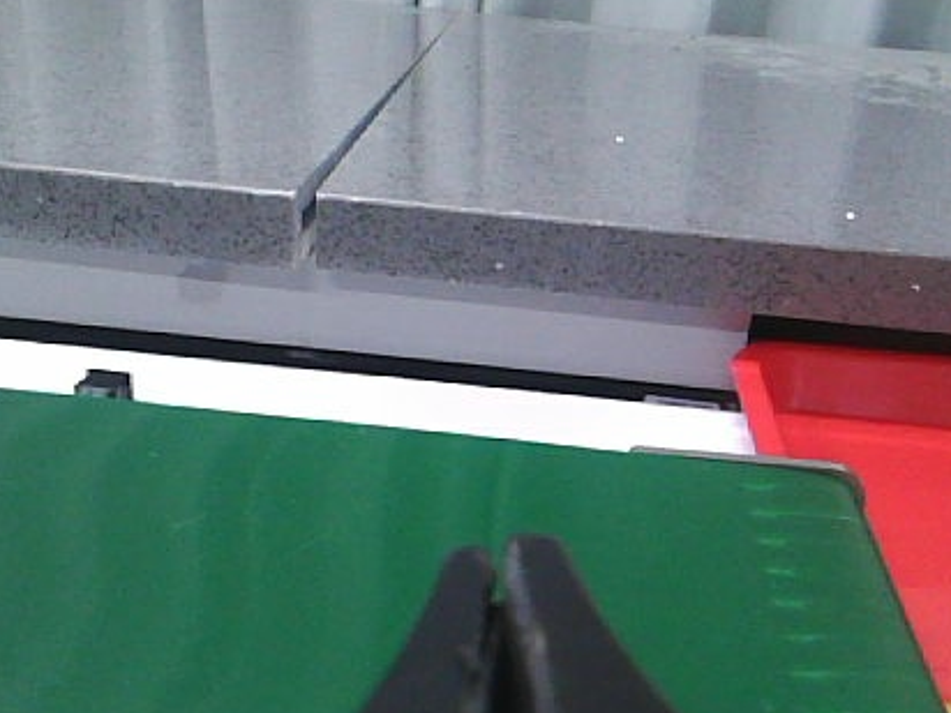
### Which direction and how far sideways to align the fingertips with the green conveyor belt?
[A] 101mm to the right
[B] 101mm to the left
[B] 101mm to the left

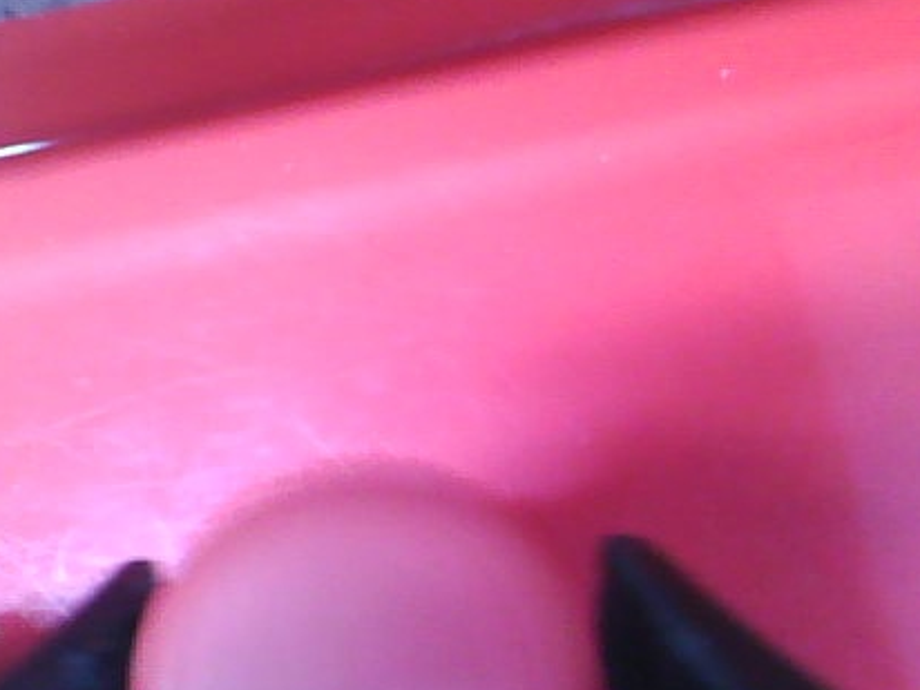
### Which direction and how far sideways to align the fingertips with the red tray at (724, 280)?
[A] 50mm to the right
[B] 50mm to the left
[A] 50mm to the right

